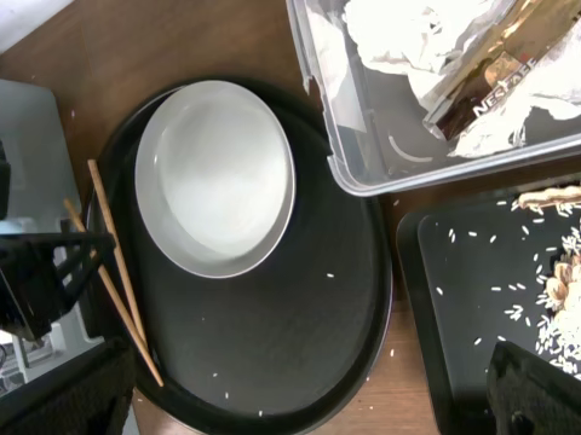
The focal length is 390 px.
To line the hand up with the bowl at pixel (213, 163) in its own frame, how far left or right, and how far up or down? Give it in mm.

left: 97 / down: 43

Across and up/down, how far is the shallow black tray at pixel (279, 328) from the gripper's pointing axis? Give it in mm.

left: 30 / down: 184

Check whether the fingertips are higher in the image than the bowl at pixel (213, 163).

no

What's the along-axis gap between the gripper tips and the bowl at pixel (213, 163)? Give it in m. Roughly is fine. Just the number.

0.31

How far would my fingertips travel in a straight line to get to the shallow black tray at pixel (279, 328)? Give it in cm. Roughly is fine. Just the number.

29

